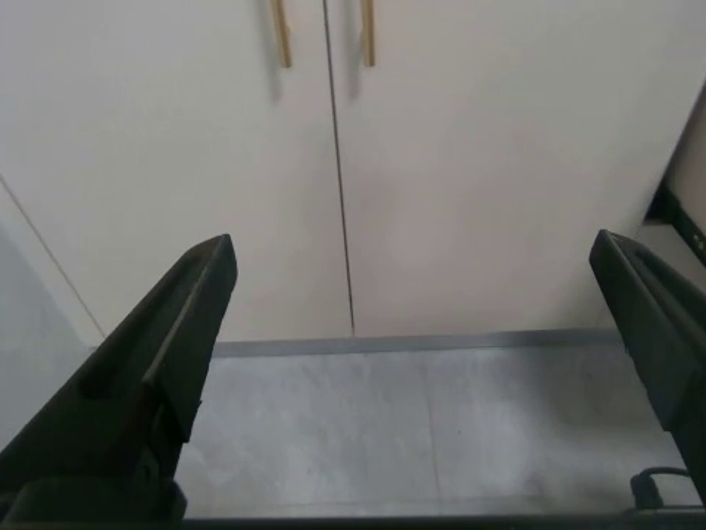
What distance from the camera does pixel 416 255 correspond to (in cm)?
69.5

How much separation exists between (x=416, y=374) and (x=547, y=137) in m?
0.511

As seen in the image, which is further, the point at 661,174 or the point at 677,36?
the point at 661,174

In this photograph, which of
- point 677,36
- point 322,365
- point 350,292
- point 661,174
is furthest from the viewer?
point 322,365

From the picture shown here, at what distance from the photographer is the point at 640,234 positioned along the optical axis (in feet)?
2.181

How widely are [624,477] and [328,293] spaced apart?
56.2 cm

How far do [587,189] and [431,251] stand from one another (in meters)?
0.224

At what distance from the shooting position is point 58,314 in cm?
74.4

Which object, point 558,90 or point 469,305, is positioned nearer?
point 558,90

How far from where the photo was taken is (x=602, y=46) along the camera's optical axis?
1.585 feet

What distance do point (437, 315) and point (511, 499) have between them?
312 millimetres

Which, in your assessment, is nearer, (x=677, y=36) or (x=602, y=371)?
(x=677, y=36)

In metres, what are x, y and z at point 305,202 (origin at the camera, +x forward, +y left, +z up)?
(0.622, 0.060, 0.080)

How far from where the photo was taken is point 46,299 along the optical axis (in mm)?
718

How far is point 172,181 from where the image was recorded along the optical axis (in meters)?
0.596

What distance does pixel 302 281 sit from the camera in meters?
0.728

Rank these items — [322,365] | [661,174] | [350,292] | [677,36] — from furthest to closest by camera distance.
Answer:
1. [322,365]
2. [350,292]
3. [661,174]
4. [677,36]

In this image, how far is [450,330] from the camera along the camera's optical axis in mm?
826

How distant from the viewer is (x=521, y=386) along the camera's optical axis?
866 mm

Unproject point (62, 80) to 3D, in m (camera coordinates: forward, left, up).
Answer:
(0.505, 0.296, 0.189)

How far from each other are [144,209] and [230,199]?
0.110 metres

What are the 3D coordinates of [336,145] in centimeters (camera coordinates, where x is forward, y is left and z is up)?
(56.5, 1.9, 14.0)

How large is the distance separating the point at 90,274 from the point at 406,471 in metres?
0.572
